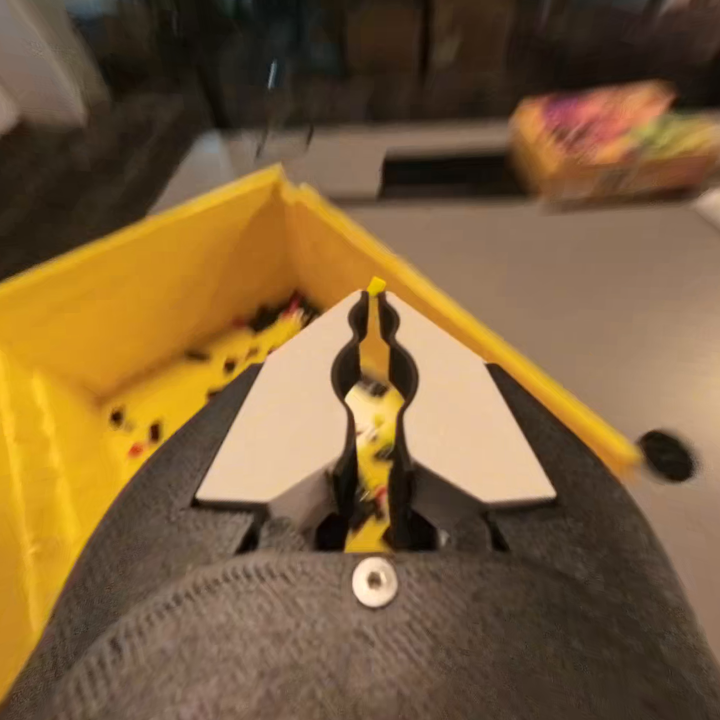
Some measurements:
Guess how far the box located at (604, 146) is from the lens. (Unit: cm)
about 34.0 centimetres

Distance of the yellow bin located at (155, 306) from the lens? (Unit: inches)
about 10.8 inches

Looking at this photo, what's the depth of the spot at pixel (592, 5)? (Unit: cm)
about 284.9 centimetres

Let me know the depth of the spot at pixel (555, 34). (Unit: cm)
about 253.4 centimetres

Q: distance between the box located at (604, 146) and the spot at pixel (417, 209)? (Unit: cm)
about 19.6 centimetres

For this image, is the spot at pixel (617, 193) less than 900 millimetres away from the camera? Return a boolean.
true

